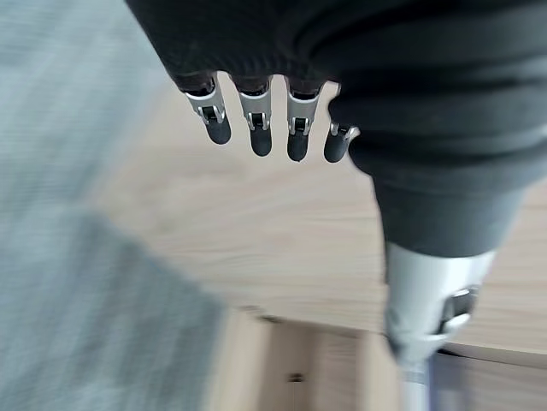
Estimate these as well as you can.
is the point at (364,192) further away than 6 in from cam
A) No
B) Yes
B
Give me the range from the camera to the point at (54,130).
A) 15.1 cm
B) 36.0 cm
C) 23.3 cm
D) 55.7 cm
D
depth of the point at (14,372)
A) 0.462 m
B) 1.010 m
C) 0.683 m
A
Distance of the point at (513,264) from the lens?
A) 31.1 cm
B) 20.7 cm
B
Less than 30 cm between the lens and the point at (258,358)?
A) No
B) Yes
A
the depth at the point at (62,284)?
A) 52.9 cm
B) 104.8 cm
A
